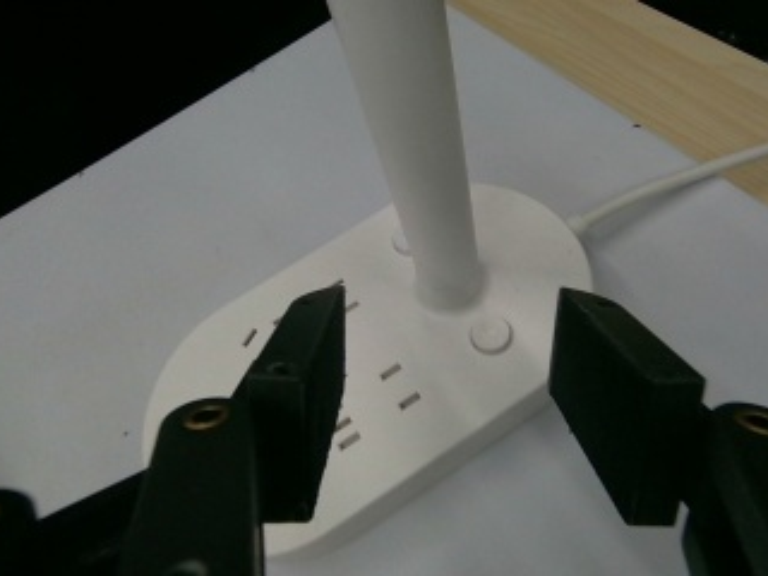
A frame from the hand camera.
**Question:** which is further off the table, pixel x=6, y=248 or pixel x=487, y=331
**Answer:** pixel x=487, y=331

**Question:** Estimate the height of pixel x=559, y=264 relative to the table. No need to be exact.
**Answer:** roughly 0.03 m

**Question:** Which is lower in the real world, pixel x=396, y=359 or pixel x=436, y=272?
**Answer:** pixel x=396, y=359

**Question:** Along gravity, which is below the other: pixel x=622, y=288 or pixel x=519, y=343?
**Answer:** pixel x=622, y=288

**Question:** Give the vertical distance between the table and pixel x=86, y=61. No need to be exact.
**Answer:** roughly 0.03 m

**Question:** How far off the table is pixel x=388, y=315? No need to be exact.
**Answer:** roughly 0.03 m

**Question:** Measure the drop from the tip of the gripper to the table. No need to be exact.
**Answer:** roughly 0.10 m

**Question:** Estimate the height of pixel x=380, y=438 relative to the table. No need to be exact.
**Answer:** roughly 0.03 m

